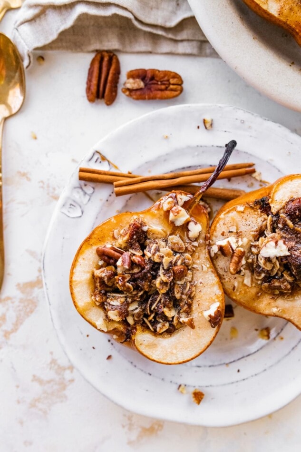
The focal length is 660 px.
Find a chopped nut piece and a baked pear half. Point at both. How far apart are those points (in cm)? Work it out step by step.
Chopped nut piece: at (274, 249), depth ≈ 32.3 cm
Baked pear half: at (151, 280), depth ≈ 32.8 cm
Offset across the image ≈ 6.2 cm
Depth offset = 32.8 - 32.3 = 0.5 cm
Distance = √(offset across the image² + depth offset²) = √(6.2² + 0.5²) = 6.2 cm
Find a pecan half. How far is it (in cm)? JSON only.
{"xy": [152, 84], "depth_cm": 38.3}
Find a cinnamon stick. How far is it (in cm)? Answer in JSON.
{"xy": [176, 181], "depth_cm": 36.5}
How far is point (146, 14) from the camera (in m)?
0.376
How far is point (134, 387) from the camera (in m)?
0.372
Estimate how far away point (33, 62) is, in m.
0.385
